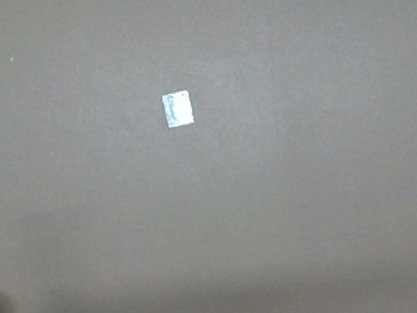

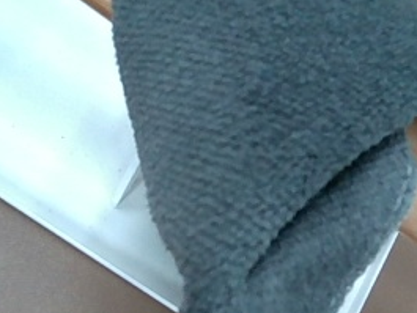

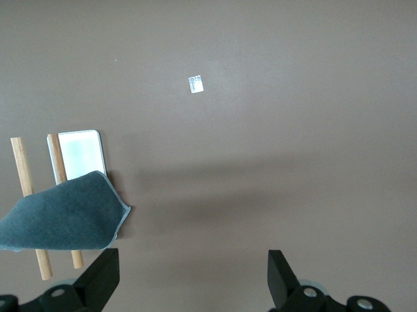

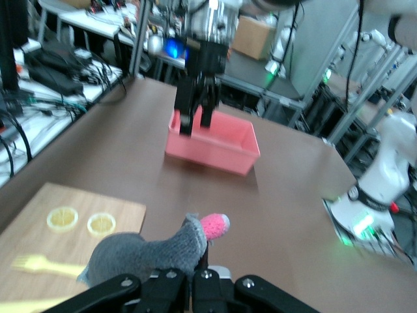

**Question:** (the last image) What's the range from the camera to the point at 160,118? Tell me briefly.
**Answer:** It's roughly 1082mm from the lens.

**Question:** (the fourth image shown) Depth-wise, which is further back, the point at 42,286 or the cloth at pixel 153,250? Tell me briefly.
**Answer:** The point at 42,286 is deeper.

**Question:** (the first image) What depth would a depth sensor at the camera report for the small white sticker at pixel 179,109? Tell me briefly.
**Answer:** 533mm, roughly.

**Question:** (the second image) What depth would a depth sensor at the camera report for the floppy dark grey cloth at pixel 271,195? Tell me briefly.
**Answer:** The camera is 105mm from the floppy dark grey cloth at pixel 271,195.

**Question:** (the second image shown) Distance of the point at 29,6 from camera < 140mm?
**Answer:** no

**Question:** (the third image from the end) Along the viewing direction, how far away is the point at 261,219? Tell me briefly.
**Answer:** Depth: 104mm.

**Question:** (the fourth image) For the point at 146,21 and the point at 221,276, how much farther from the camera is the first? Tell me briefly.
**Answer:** Estimated 1088mm.

